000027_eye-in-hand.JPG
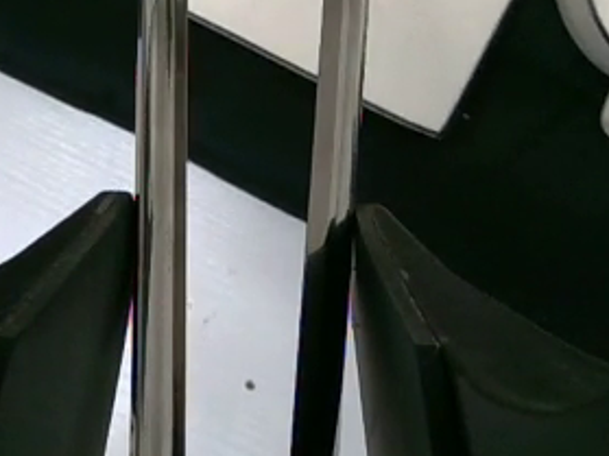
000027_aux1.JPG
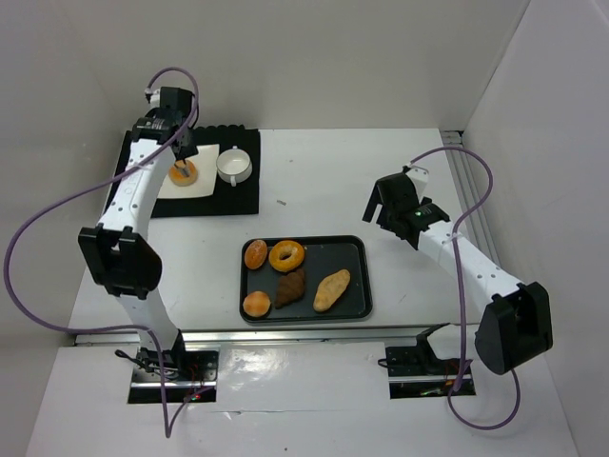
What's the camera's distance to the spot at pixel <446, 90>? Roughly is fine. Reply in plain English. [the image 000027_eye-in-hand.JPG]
34 centimetres, roughly.

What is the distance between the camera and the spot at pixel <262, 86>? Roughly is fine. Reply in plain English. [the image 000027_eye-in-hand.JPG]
Somewhere near 36 centimetres.

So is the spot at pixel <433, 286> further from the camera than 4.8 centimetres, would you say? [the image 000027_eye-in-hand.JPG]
yes

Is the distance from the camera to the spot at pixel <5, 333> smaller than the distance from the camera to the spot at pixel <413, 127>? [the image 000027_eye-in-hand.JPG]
yes

